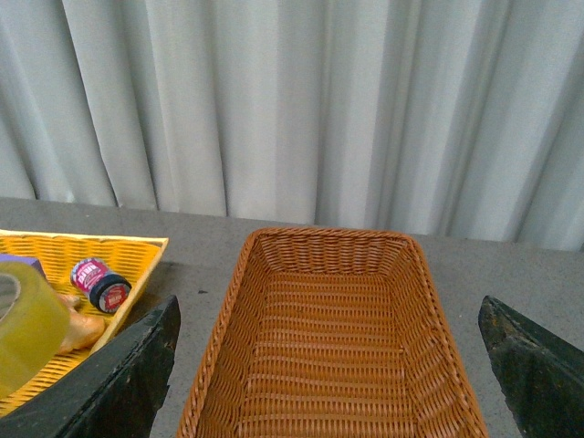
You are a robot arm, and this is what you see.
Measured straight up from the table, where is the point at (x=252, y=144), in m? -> It's 0.145 m up.
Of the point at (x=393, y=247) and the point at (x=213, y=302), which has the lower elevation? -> The point at (x=213, y=302) is lower.
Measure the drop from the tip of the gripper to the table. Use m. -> The drop is 0.276 m.
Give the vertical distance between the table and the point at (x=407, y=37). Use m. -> It's 0.316 m up.
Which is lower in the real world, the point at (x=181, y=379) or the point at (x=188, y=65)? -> It's the point at (x=181, y=379).
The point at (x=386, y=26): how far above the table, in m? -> It's 0.332 m up.
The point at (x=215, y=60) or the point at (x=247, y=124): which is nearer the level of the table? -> It's the point at (x=247, y=124).
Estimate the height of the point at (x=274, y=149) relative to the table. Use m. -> It's 0.144 m up.
